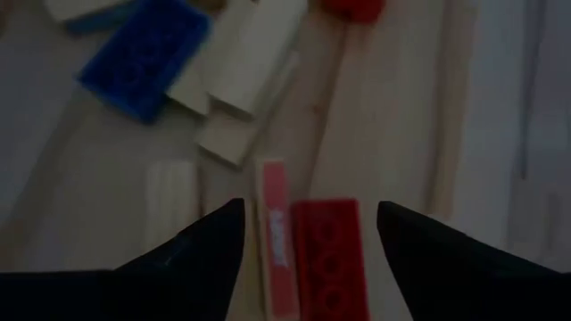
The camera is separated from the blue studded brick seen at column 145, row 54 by 6 inches.
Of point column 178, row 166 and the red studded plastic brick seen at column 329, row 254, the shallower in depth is the red studded plastic brick seen at column 329, row 254.
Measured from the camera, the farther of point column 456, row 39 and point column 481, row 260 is point column 456, row 39.
